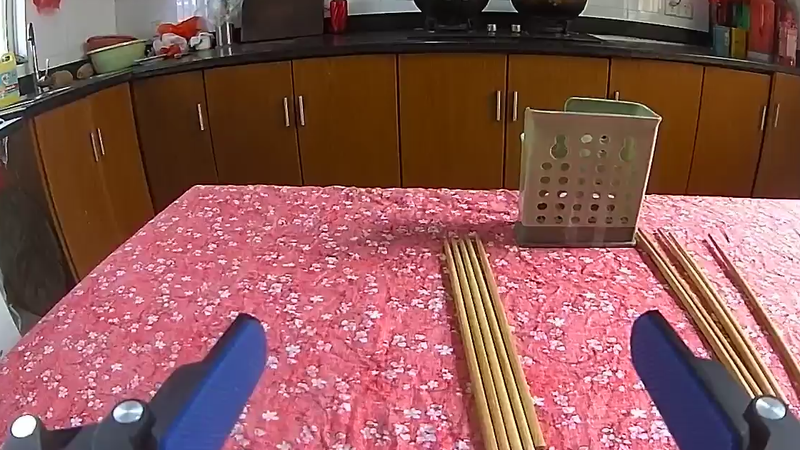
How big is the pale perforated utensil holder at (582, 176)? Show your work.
Real size ≈ 16.1 cm
Opposite edges: (581, 247), (594, 98)
Size in pixels = √((594 - 581)² + (247 - 98)²) = 150 px
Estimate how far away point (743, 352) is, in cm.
27.9
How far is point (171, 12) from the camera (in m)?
1.865
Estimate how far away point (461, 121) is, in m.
1.565
